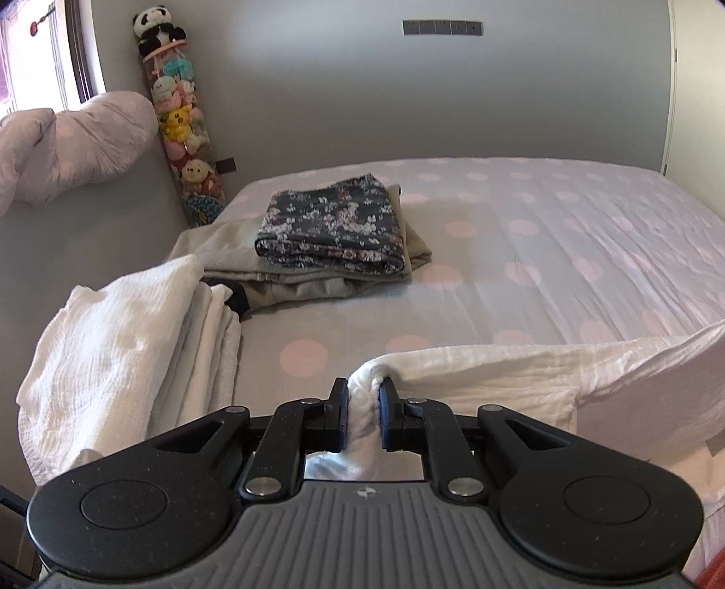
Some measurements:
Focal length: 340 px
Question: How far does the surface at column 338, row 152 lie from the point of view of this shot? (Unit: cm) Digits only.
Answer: 187.0

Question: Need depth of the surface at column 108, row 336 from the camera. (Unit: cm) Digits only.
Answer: 28.2

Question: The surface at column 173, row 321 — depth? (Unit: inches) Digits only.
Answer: 13.1

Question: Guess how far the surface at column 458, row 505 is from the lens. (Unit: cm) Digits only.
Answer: 5.4

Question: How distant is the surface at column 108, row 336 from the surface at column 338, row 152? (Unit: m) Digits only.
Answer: 1.811

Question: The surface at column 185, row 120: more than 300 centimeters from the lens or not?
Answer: no

